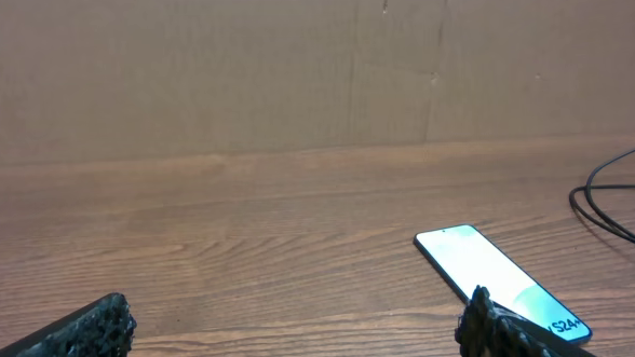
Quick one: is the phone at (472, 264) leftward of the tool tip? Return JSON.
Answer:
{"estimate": false}
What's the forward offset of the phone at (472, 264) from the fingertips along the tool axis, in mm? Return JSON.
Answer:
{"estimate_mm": 209}
